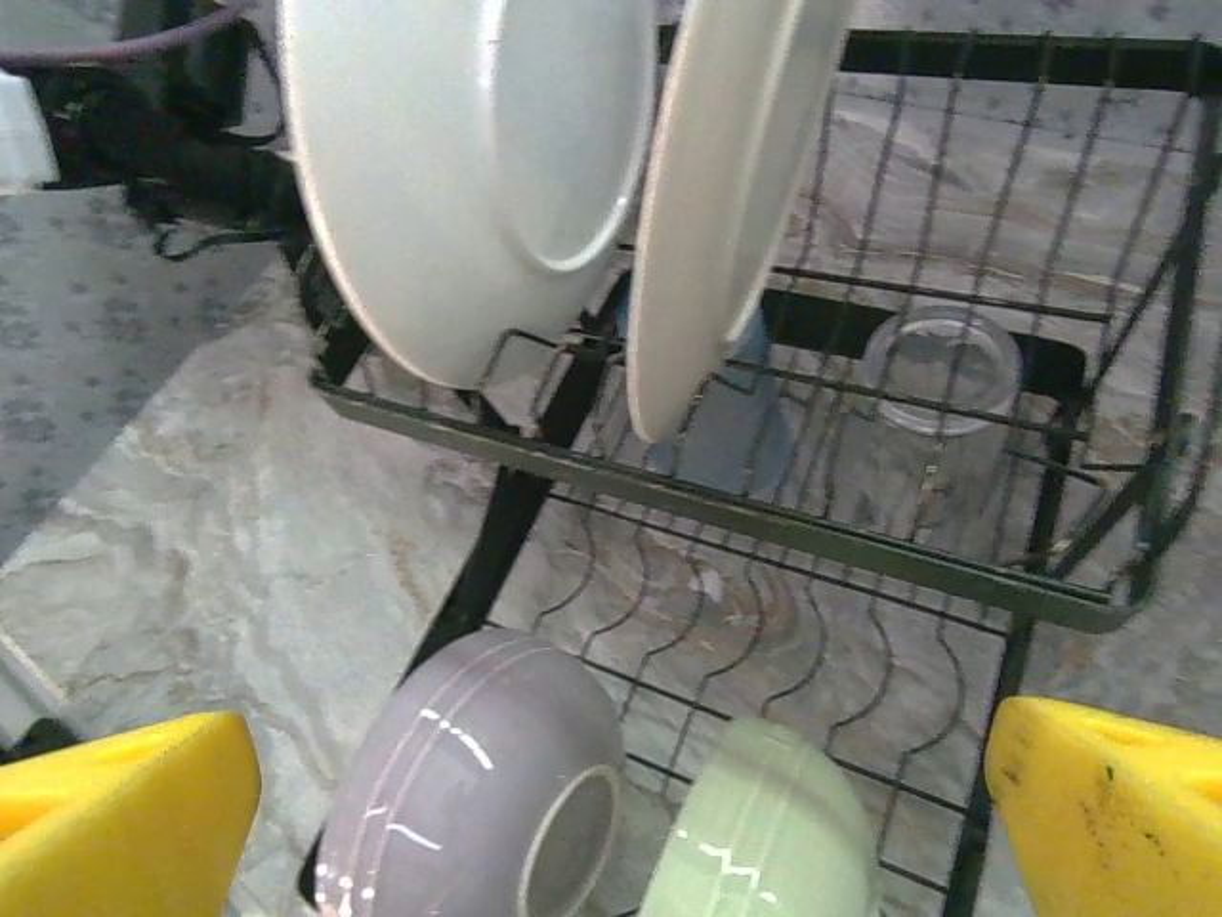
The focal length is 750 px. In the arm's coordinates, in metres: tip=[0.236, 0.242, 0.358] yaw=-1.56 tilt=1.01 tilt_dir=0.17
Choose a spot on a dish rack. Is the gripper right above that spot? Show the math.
Dish rack: pixel (715, 606)
Spot straight below the gripper: (760, 844)
Error right in the image ≈ -0.025 m
Error up in the image ≈ 0.139 m
Image right, in the arm's axes = (cos(yaw), sin(yaw)) = (cos(-1.56), sin(-1.56)) = (0.011, -1.000)
Image up, in the arm's axes = (-sin(yaw), cos(yaw)) = (1.000, 0.011)
Move = error right · image right + error up · image up = -0.025 · (0.011, -1.000) + 0.139 · (1.000, 0.011) = (0.139, 0.027) m
Target = tip + move = (0.236, 0.242) + (0.139, 0.027) = (0.375, 0.269) m
Length of the move = √(0.139² + 0.027²) = 0.142 m
Lined up (within 0.02 m)? 0.142 ≥ 0.02, so no
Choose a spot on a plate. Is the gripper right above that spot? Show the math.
Plate: pixel (753, 65)
Spot straight below the gripper: (760, 844)
Error right in the image ≈ 0.030 m
Error up in the image ≈ 0.119 m
Image right, in the arm's axes = (cos(yaw), sin(yaw)) = (cos(-1.56), sin(-1.56)) = (0.011, -1.000)
Image up, in the arm's axes = (-sin(yaw), cos(yaw)) = (1.000, 0.011)
Move = error right · image right + error up · image up = 0.030 · (0.011, -1.000) + 0.119 · (1.000, 0.011) = (0.119, -0.029) m
Target = tip + move = (0.236, 0.242) + (0.119, -0.029) = (0.355, 0.213) m
Length of the move = √(0.119² + (-0.029)²) = 0.122 m
Lined up (within 0.02 m)? 0.122 ≥ 0.02, so no
